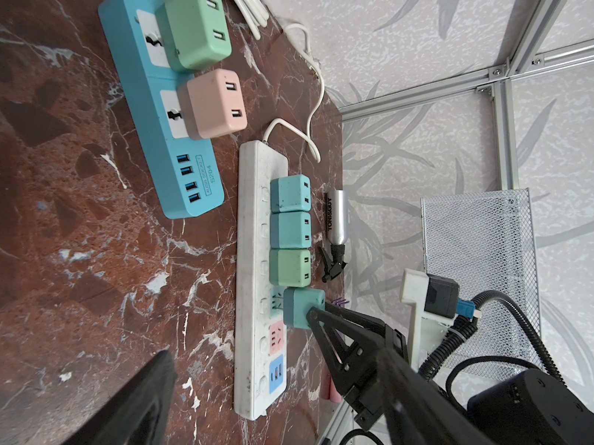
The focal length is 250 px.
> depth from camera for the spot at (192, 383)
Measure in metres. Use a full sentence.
Seen from the camera, the spot at (192, 383) lies at a depth of 0.237m.
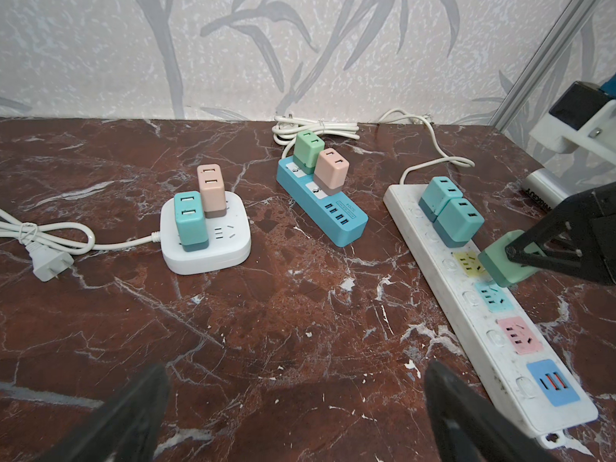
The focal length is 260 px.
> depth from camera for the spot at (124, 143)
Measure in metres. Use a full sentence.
Seen from the camera, the spot at (124, 143) lies at a depth of 0.414m.
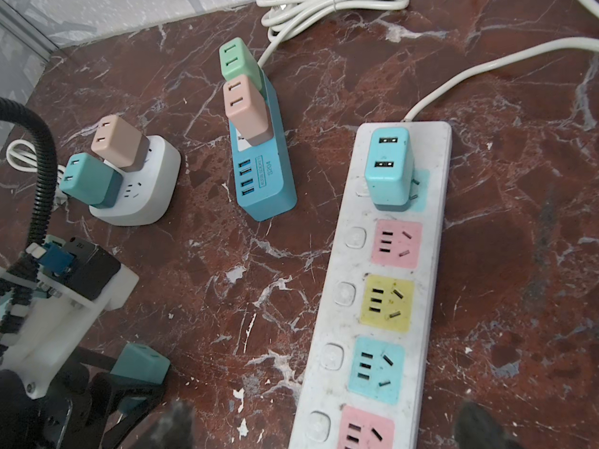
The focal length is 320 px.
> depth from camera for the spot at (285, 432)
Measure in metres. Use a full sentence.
Seen from the camera, the spot at (285, 432) lies at a depth of 0.248m.
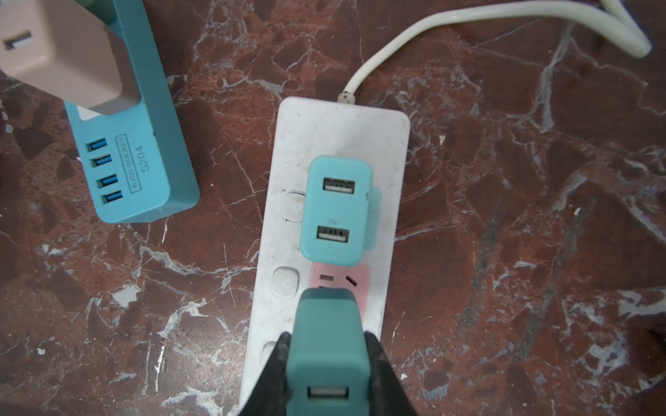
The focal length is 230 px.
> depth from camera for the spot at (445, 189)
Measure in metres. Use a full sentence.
Seen from the camera, the spot at (445, 189) lies at a depth of 0.165m.
